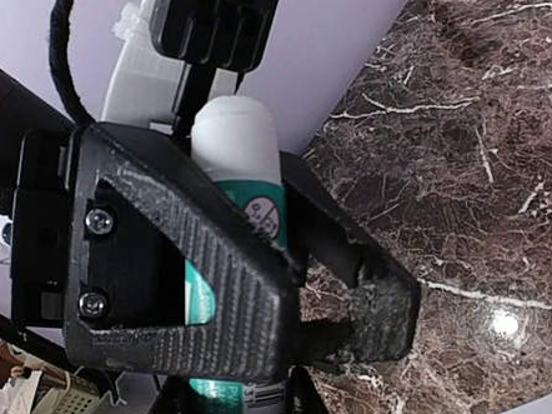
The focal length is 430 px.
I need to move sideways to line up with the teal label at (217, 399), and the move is 4 mm left.
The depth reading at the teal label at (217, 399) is 78 mm.
